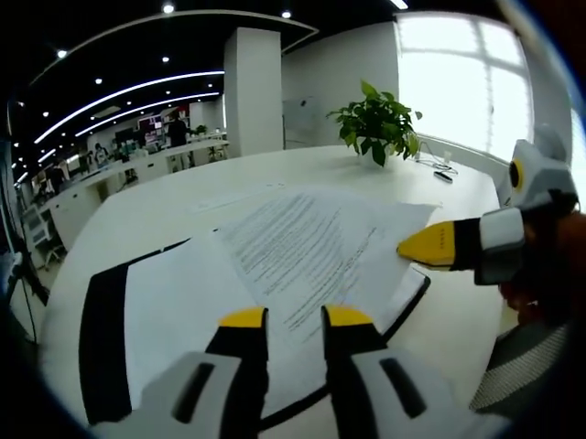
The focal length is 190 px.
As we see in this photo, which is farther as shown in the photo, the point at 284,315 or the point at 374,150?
the point at 374,150

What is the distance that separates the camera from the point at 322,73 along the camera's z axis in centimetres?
251.0

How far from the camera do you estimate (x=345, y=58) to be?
2.075 meters

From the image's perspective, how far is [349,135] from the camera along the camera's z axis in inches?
29.54

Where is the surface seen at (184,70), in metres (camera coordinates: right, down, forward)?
(-2.689, -3.612, 3.042)

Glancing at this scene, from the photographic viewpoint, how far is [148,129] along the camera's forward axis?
3281 millimetres

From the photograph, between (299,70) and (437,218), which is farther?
(299,70)

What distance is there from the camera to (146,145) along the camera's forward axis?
117.86 inches

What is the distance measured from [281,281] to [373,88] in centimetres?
86.9

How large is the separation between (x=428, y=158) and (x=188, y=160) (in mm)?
4583

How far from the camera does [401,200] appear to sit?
0.451m

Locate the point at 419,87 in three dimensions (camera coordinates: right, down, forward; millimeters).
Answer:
(1457, -1541, 1493)

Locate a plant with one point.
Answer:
(380, 123)

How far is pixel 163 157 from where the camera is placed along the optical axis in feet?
5.633

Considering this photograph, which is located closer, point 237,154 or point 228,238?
point 228,238

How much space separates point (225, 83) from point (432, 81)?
292.6 cm

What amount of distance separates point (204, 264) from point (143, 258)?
144mm

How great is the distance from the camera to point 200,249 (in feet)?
0.914
